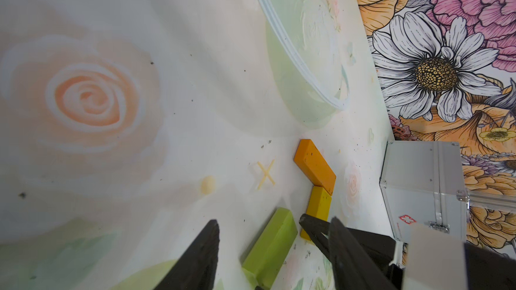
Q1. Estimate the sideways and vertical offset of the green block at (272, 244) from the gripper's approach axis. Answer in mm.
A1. left by 4; down by 84

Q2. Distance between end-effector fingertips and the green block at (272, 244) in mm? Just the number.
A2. 97

